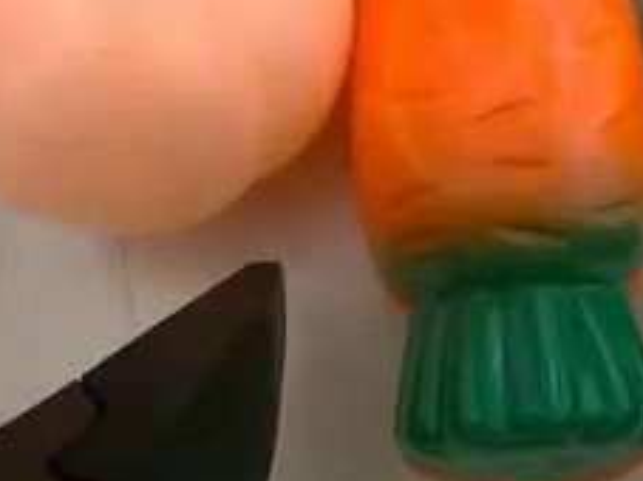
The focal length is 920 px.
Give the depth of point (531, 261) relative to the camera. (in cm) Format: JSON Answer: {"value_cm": 9.7}
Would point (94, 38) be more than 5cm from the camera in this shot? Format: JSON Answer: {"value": true}
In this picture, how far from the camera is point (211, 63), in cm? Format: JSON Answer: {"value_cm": 9.9}
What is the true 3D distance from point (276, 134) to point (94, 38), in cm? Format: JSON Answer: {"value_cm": 2.4}
